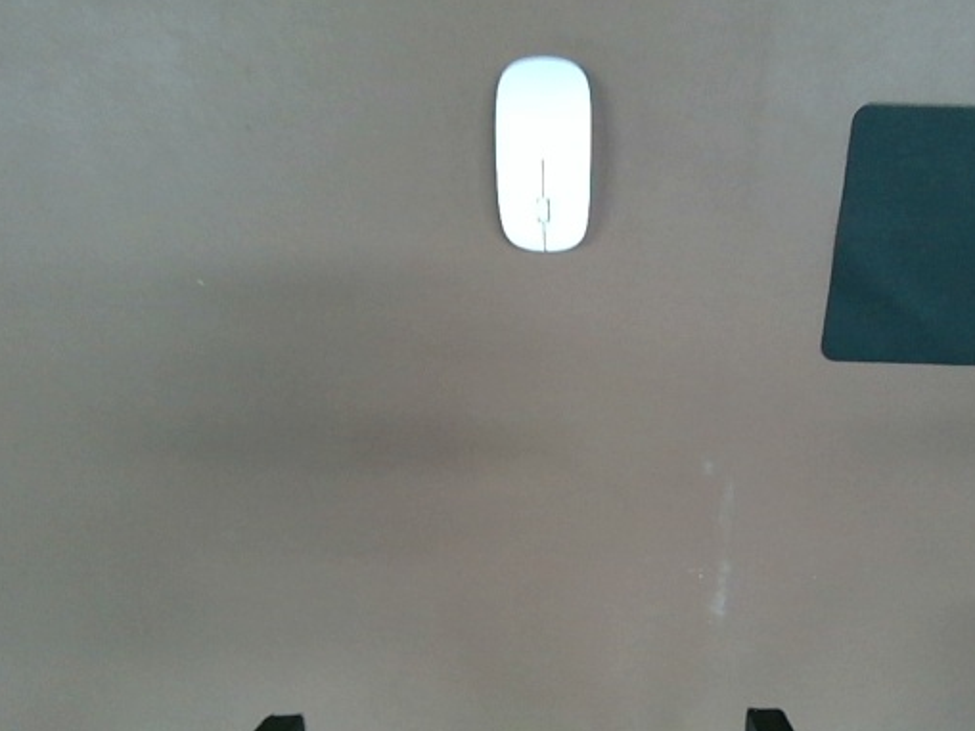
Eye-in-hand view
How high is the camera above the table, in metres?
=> It's 0.501 m up.
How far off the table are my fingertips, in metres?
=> The tips are 0.372 m up.
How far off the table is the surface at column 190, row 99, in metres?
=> It's 0.000 m up.
